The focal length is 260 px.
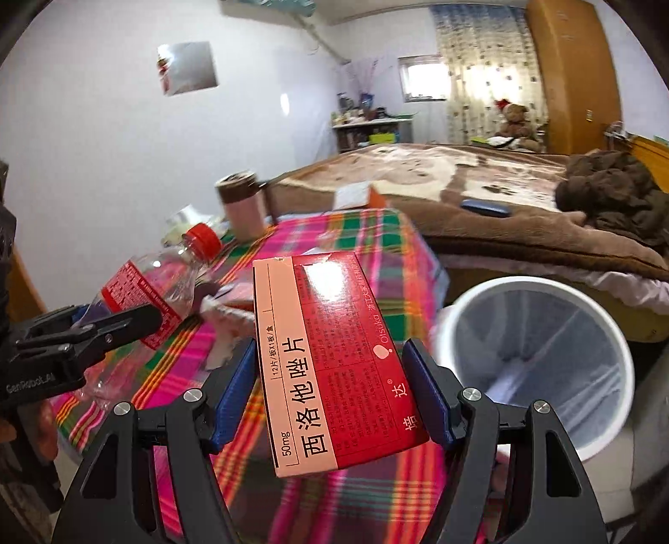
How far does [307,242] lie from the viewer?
18.00 inches

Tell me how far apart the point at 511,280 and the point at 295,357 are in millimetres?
293

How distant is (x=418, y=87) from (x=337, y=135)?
1034 mm

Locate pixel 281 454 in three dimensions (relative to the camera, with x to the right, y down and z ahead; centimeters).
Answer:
(-1.8, 6.2, 7.2)

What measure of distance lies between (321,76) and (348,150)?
857 mm

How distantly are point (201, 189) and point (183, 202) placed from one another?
14.4cm

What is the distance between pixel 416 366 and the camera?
93 millimetres

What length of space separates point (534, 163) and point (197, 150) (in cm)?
201.9

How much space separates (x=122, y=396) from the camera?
205 mm

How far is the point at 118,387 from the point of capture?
217 millimetres

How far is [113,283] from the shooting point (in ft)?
0.392

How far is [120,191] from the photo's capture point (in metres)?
0.953

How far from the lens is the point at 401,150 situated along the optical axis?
60.74 inches

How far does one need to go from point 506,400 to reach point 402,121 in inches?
98.54

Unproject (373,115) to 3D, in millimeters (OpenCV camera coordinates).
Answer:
(403, -1606, 2326)

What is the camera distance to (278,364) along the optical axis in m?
0.096

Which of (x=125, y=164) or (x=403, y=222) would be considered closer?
(x=403, y=222)

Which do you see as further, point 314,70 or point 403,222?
point 314,70

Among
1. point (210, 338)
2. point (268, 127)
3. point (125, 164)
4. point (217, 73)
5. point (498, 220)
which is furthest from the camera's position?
point (268, 127)

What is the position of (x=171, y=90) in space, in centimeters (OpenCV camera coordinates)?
(-92.7, -105.7, 101.6)

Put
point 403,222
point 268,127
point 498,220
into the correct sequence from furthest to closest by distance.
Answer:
point 268,127, point 498,220, point 403,222

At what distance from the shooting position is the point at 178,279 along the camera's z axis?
14.4 cm
